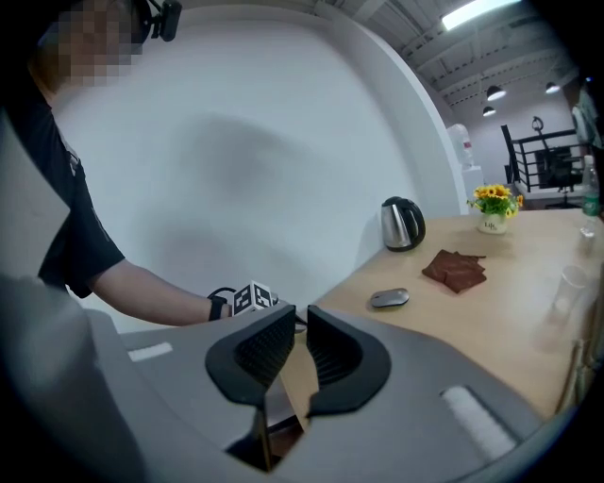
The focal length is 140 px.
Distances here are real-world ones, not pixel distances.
how far is it pixel x=341, y=166 to pixel x=262, y=339
About 63.0 centimetres.

Measure how far pixel x=342, y=133 and pixel x=284, y=150 are from each other.
Around 31.4 centimetres.

How far from pixel x=241, y=184 is pixel x=244, y=324?
My estimate is 43.2 centimetres.

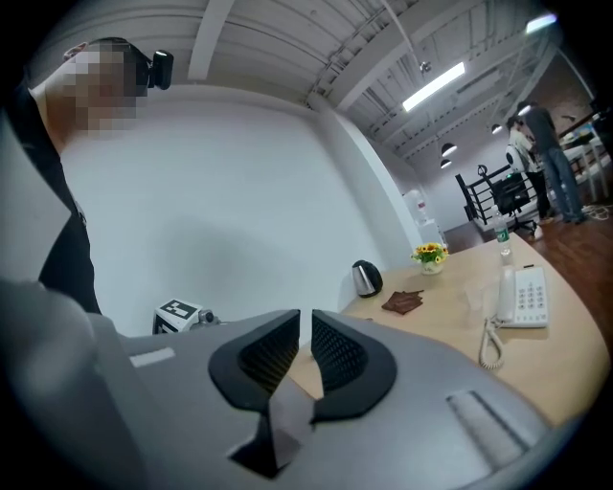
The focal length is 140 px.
how far is it pixel x=298, y=119 to pixel x=314, y=335
About 185.9 centimetres.

Measure how far pixel x=309, y=363 and pixel x=352, y=293 are from each other.
Around 54.6 centimetres.

How far from pixel x=394, y=283 is pixel x=276, y=174?
My estimate is 101.7 centimetres.

